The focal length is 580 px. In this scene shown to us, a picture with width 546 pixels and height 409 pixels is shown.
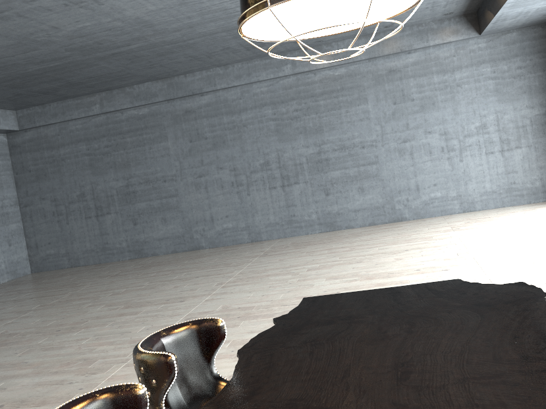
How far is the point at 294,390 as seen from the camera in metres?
2.07

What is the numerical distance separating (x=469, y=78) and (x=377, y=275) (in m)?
6.80

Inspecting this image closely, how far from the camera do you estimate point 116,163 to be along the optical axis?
14.9 meters

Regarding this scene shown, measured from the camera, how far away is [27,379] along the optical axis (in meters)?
5.95

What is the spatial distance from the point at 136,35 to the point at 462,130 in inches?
293

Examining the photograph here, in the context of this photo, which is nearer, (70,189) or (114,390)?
(114,390)

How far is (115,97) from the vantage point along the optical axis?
47.7ft

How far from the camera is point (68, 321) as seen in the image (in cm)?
855

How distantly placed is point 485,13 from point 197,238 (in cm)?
828

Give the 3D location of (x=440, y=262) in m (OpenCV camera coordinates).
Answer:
(2.38, 0.82, 8.36)

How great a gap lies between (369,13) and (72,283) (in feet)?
37.8

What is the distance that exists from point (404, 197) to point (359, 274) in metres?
5.50

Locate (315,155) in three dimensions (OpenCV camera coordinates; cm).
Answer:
(100, -117, 1386)

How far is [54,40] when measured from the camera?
9.30 metres

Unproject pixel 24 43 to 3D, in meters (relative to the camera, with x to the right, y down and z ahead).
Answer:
(-3.98, -2.57, 9.19)

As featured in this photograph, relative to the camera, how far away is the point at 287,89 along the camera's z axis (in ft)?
45.4

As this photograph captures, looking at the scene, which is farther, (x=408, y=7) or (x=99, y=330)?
(x=99, y=330)

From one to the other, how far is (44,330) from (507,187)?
9966mm

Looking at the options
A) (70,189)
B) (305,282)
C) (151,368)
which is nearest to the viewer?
(151,368)

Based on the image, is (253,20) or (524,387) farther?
(253,20)

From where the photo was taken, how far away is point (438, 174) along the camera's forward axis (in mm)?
13336

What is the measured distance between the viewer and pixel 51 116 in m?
15.0

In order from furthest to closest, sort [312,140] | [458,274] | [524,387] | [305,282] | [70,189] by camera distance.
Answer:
[70,189] > [312,140] > [305,282] > [458,274] > [524,387]
